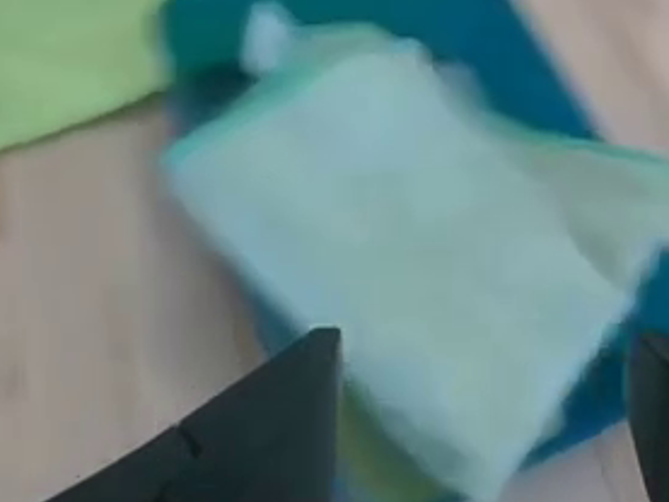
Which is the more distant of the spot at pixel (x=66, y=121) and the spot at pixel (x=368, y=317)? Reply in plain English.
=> Of the spot at pixel (x=66, y=121) and the spot at pixel (x=368, y=317), the more distant from the viewpoint is the spot at pixel (x=66, y=121).
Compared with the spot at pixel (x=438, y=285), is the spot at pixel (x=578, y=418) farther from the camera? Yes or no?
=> yes
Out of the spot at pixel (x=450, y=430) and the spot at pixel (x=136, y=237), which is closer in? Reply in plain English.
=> Comparing the spot at pixel (x=450, y=430) with the spot at pixel (x=136, y=237), the nearer to the camera is the spot at pixel (x=450, y=430).
